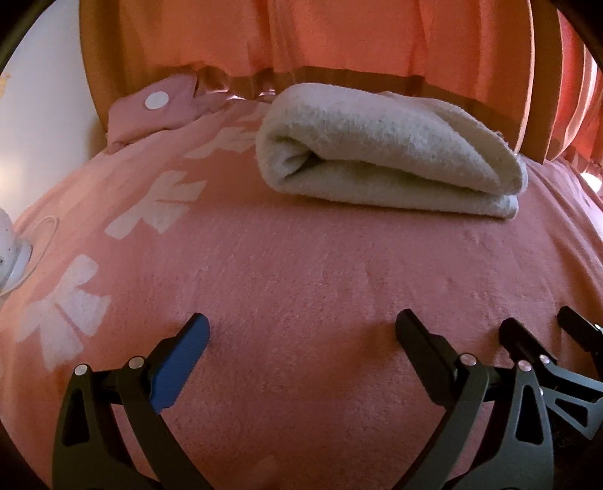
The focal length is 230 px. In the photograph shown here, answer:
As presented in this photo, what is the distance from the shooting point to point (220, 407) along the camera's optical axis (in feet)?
0.261

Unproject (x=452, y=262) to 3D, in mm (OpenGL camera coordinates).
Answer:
(99, -10, -128)

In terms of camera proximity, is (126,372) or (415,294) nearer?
(126,372)

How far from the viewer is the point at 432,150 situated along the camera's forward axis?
127 mm

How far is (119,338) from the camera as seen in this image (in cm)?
9.5

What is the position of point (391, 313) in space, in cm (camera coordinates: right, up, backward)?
(4.6, -3.4, -10.8)

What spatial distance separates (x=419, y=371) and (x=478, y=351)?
0.049 m

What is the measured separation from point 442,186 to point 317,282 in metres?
0.119

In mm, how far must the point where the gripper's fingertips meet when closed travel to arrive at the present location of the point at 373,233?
66

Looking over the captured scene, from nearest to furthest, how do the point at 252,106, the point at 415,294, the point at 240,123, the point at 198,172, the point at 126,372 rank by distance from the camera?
the point at 126,372, the point at 415,294, the point at 198,172, the point at 240,123, the point at 252,106

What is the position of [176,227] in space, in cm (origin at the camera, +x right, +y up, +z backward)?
(-9.5, 1.5, -15.6)

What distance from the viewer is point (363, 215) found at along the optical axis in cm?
15.9

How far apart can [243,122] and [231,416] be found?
38.5cm

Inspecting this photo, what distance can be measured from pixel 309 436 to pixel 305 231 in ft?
0.387

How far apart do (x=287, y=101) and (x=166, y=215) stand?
0.129 meters

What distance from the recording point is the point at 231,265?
132 mm

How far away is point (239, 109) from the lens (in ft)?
1.293

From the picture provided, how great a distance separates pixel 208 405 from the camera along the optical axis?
0.080m

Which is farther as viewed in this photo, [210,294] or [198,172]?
[198,172]

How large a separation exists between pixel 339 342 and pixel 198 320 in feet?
0.218

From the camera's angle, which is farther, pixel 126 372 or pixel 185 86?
pixel 185 86

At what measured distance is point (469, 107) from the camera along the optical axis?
1.053 feet

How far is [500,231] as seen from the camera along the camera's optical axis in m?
0.146

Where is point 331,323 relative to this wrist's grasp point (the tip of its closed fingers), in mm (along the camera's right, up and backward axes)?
(15, -2, 23)

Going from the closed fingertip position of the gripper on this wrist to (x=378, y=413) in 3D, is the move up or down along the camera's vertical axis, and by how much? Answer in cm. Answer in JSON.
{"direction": "down", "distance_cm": 3.7}

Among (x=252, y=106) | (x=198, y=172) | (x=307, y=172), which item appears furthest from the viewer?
(x=252, y=106)

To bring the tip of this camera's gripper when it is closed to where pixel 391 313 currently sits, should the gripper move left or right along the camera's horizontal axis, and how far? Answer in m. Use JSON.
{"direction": "right", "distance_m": 0.046}
